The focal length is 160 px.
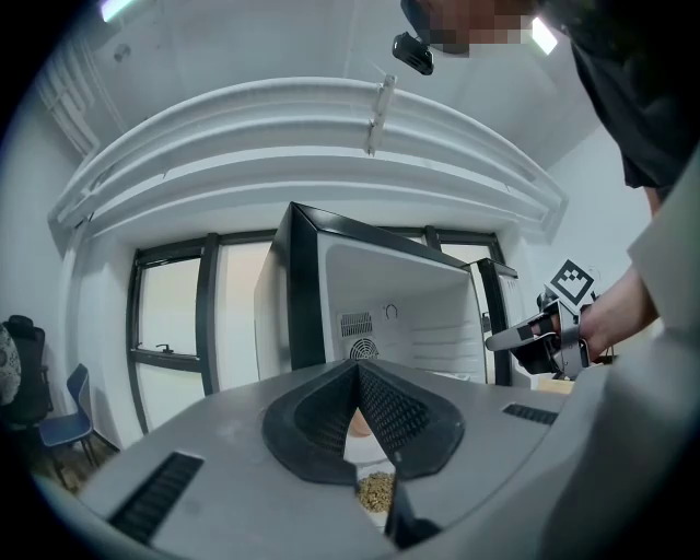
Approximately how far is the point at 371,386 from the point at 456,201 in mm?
1403

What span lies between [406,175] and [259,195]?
3.085 ft

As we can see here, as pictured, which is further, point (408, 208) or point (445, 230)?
point (445, 230)

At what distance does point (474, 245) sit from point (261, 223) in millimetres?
1817

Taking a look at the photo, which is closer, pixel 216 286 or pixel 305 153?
pixel 305 153

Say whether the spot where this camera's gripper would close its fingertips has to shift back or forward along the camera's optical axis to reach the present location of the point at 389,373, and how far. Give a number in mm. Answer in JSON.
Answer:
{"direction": "back", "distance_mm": 25}

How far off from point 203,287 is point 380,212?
50.61 inches

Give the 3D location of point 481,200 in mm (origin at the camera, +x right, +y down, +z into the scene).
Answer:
(1108, -681, 1143)

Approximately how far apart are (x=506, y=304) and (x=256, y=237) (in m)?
1.335

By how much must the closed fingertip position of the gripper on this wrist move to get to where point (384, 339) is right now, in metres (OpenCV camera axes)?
(0.071, 0.104, 0.300)

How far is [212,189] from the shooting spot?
2.547 ft

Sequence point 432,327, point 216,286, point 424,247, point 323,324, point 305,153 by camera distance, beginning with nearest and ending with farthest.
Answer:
point 323,324
point 424,247
point 432,327
point 305,153
point 216,286

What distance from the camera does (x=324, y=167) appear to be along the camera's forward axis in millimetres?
877

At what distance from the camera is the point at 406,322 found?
0.458 m

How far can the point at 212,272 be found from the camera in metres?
0.930

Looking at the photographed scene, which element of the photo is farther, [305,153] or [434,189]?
[434,189]

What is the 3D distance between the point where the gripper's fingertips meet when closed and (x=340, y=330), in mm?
244

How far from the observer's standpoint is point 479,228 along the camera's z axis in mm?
1324

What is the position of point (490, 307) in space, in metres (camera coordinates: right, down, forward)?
(0.304, 0.064, 0.304)

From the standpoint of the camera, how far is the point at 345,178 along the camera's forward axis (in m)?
0.928

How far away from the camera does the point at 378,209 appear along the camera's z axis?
3.349ft

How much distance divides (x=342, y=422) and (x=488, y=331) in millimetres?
396

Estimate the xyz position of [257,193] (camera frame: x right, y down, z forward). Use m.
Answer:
(-0.569, -0.509, 0.831)

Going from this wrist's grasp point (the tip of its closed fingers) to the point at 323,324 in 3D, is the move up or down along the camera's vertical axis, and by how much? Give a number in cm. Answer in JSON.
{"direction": "up", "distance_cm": 2.4}

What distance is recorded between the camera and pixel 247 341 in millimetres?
911

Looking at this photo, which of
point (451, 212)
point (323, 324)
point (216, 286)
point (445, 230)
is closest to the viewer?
point (323, 324)

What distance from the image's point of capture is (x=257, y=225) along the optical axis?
100.5cm
